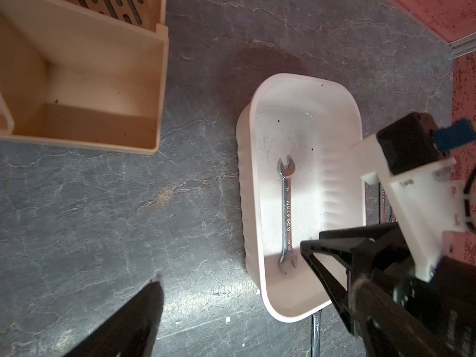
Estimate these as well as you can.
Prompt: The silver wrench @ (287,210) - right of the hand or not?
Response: yes

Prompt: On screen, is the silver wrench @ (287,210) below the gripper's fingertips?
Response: no

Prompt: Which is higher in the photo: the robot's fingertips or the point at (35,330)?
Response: the robot's fingertips

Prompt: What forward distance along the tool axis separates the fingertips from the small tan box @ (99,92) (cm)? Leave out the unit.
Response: 12.7

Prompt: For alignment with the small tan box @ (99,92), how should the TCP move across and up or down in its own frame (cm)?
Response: left by 14.1 / up by 7.1

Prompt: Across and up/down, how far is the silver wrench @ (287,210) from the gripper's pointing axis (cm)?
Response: right by 4.0 / down by 7.9

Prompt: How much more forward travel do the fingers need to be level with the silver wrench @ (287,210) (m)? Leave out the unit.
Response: 0.170

